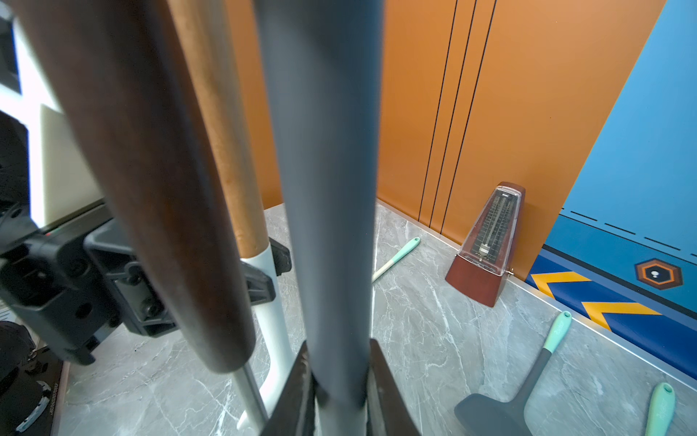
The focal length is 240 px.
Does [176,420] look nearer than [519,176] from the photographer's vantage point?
Yes

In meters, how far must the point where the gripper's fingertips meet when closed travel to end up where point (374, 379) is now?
0.022

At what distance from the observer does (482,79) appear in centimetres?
47.1

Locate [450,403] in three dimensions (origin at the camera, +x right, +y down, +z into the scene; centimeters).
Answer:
(14.9, 24.2, 33.2)

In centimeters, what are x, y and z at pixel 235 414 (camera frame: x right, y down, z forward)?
(-13.9, 24.8, 32.2)

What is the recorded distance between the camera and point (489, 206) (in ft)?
1.380

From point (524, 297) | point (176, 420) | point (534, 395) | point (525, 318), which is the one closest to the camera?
point (176, 420)

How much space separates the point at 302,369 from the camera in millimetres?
81

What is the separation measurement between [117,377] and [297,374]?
1.498 ft

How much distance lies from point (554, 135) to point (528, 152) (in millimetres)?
45

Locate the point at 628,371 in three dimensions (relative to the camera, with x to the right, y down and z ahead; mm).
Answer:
(429, 220, 363)

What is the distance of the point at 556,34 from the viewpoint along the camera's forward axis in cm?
37.4

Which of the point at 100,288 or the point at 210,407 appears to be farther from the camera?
the point at 210,407

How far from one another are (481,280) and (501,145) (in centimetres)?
24.9

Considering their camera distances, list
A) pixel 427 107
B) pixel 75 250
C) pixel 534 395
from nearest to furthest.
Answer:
pixel 75 250
pixel 534 395
pixel 427 107

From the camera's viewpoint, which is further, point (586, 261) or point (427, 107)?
point (427, 107)

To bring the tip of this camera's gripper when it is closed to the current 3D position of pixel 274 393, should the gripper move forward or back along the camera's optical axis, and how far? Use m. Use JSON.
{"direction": "forward", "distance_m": 0.084}

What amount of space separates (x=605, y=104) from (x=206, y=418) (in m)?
0.693

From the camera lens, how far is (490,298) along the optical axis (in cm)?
44.9

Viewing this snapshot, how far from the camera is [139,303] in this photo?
123 mm

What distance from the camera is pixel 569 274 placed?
0.464m

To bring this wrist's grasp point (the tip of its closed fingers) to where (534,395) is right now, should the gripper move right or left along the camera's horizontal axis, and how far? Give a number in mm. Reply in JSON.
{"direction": "right", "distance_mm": 268}

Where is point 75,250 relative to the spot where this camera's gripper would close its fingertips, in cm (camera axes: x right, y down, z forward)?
(-11.9, -3.5, 1.4)

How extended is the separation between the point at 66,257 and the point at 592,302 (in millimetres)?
688

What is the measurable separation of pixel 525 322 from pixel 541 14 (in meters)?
0.470

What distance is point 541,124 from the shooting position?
1.391 ft

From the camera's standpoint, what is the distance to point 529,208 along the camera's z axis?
47.9 centimetres
